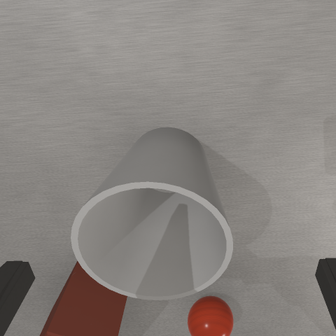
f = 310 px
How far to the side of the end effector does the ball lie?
1.3 cm right

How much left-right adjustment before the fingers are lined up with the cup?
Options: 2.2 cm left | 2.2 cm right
2.2 cm left

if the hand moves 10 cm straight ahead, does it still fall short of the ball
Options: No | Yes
No

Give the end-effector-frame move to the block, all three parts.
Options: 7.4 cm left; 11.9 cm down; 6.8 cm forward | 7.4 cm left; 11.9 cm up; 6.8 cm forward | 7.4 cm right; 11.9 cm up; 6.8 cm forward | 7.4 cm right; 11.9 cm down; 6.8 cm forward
7.4 cm left; 11.9 cm down; 6.8 cm forward

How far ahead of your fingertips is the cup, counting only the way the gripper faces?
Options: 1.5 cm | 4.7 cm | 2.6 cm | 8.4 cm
8.4 cm

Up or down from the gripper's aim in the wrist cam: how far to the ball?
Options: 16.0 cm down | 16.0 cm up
16.0 cm down

